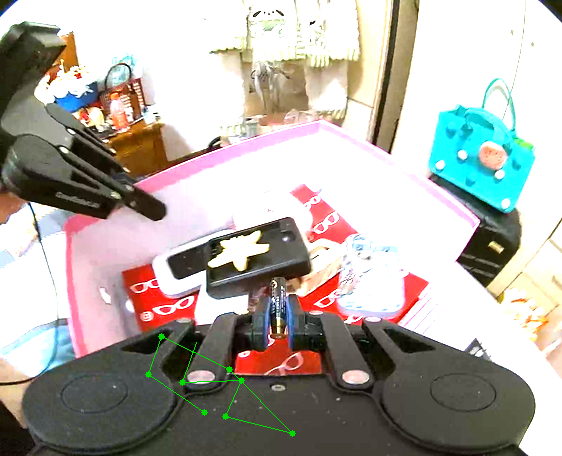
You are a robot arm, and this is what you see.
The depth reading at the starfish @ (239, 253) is 219 mm.
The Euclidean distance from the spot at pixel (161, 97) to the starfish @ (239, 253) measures 1410 mm.
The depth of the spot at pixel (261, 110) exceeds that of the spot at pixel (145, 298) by 1159 mm.
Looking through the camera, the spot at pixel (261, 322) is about 98 mm away.
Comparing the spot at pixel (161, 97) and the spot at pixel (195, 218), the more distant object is the spot at pixel (161, 97).
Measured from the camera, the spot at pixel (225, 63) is 753 mm away.
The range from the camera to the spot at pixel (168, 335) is 78 mm.
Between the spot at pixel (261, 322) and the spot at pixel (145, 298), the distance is 182 mm.
